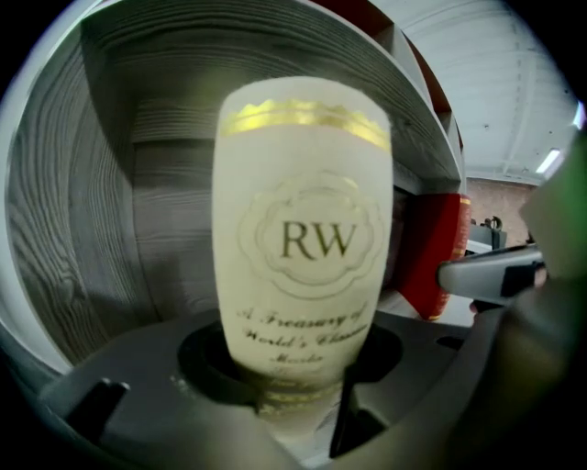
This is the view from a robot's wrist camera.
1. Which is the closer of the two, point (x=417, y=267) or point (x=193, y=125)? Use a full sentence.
Between point (x=417, y=267) and point (x=193, y=125), the one closer to the camera is point (x=193, y=125).
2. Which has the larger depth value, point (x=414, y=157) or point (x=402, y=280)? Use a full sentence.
Out of point (x=414, y=157) and point (x=402, y=280), the one further from the camera is point (x=402, y=280).
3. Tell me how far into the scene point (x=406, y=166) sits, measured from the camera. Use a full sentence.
The distance from the camera to point (x=406, y=166) is 9.5 in.
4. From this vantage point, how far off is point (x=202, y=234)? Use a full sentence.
Point (x=202, y=234) sits 5.7 in from the camera.
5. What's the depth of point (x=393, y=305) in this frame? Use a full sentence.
Seen from the camera, point (x=393, y=305) lies at a depth of 10.9 in.
